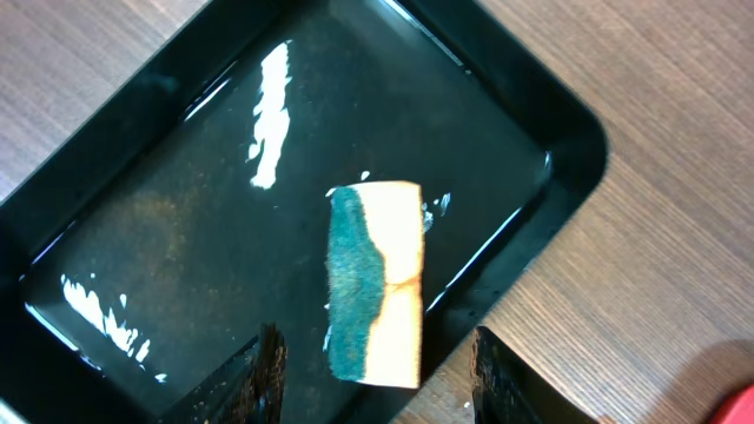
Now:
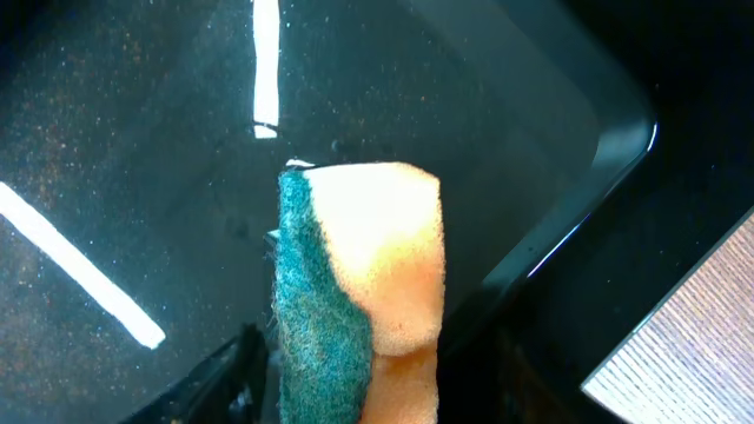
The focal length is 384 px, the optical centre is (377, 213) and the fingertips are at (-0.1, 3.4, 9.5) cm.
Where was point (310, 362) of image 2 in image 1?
[350, 290]
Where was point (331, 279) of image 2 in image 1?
[367, 235]
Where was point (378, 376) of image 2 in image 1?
[388, 294]
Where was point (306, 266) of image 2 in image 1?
[351, 231]
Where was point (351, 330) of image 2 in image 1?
[375, 266]
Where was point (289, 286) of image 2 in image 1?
[338, 247]
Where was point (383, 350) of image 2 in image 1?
[391, 279]
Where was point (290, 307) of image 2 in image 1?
[338, 260]
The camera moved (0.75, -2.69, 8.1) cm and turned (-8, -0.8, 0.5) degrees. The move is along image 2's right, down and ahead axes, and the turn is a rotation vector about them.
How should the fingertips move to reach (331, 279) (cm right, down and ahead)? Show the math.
Same point in image 1: (367, 235)
Lens distortion: small
Corrected for the turn = (367, 235) rotated by (8, 0.8, -0.5) degrees = (372, 181)
Disparity in y = 181 - 279 = -98 px
Pixels from centre = 181 - 213 = -32 px
Depth = (focal length * move down - pixels from centre * move ahead) / disparity = (384 * (-2.69) - (-32) * 8.1) / (-98) = (-1032.96 - (-259.2)) / (-98) = -773.76 / (-98) = 7.9 cm
Right of the camera = (x - centre x) * depth / focal length = (331 - 377) * 7.9 / 384 = -0.9 cm
Down from the camera = (y - centre y) * depth / focal length = (279 - 213) * 7.9 / 384 = 1.4 cm
From the fingertips = (right, down, depth) - fingertips = (-0.9, 1.4, 7.9) - (-0.1, 3.4, 9.5) = (-0.8, -2.0, -1.6) cm
Between the fingers? no
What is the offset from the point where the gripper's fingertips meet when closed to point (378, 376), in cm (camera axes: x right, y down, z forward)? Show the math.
Same point in image 1: (388, 294)
Lens distortion: small
Corrected for the turn = (388, 294) rotated by (8, 0.8, -0.5) degrees = (394, 239)
Disparity in y = 239 - 376 = -137 px
Pixels from centre = 239 - 213 = 26 px
Depth = (focal length * move down - pixels from centre * move ahead) / disparity = (384 * (-2.69) - 26 * 8.1) / (-137) = (-1032.96 - 210.6) / (-137) = -1243.56 / (-137) = 9.1 cm
Right of the camera = (x - centre x) * depth / focal length = (378 - 377) * 9.1 / 384 = 0.0 cm
Down from the camera = (y - centre y) * depth / focal length = (376 - 213) * 9.1 / 384 = 3.9 cm
From the fingertips = (right, down, depth) - fingertips = (0.0, 3.9, 9.1) - (-0.1, 3.4, 9.5) = (0.1, 0.5, -0.4) cm
Between the fingers? yes
